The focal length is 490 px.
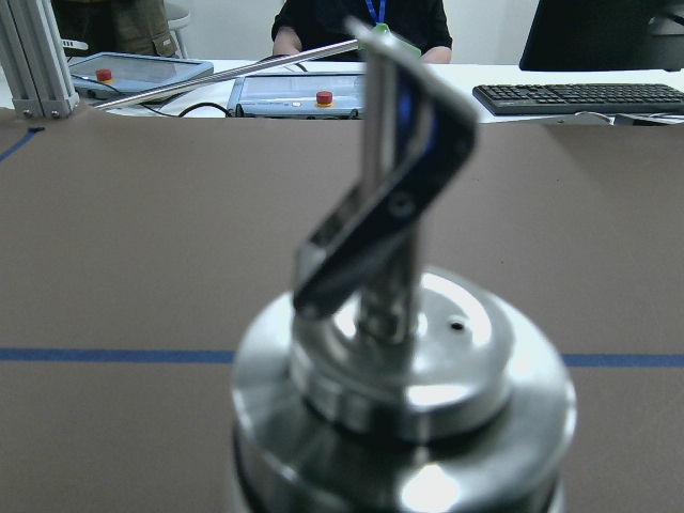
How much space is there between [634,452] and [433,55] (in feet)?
4.864

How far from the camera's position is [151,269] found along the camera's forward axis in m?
0.365

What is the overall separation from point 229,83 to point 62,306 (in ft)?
2.594

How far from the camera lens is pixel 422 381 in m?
0.141

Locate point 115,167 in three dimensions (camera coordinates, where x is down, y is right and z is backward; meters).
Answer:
(-0.089, -0.230, -0.500)

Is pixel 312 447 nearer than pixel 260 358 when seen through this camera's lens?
Yes

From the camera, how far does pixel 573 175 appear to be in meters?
0.512

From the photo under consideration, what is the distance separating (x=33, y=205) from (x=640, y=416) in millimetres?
485

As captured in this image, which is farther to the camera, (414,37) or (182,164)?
(414,37)

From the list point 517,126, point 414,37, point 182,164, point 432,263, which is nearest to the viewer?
point 432,263

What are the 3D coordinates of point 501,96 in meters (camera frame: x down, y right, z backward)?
(-0.312, 0.313, -0.975)

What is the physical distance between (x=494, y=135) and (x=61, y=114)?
51.6cm

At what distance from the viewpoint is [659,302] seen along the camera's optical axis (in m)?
0.348

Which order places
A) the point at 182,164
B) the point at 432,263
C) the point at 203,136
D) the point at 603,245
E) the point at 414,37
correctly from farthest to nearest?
the point at 414,37 > the point at 203,136 > the point at 182,164 > the point at 603,245 > the point at 432,263

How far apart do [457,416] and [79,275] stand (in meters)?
0.314

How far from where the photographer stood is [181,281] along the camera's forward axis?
0.355m

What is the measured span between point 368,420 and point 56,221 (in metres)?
0.378

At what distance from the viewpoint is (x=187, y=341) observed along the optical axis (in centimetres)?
30.7

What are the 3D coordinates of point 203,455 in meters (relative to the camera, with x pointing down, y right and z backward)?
(0.099, -0.069, -0.244)

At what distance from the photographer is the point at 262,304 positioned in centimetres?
33.7

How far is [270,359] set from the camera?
17.5 cm

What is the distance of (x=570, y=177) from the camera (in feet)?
1.663

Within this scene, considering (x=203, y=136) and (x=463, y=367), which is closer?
(x=463, y=367)
